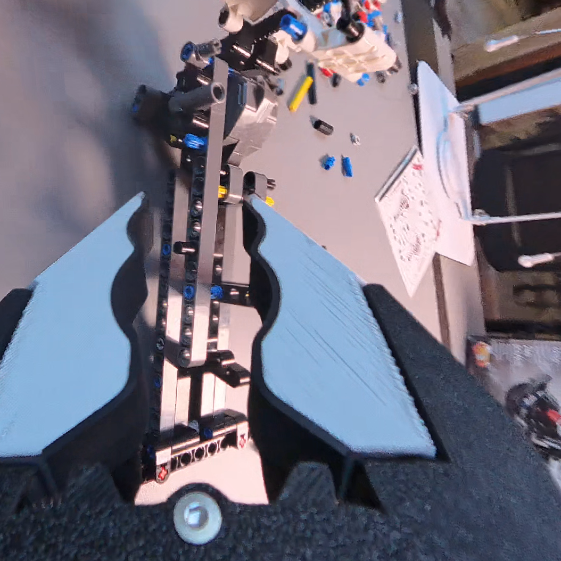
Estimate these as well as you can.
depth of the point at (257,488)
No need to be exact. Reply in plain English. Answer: The point at (257,488) is at a depth of 0.24 meters.
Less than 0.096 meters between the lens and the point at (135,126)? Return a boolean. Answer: False
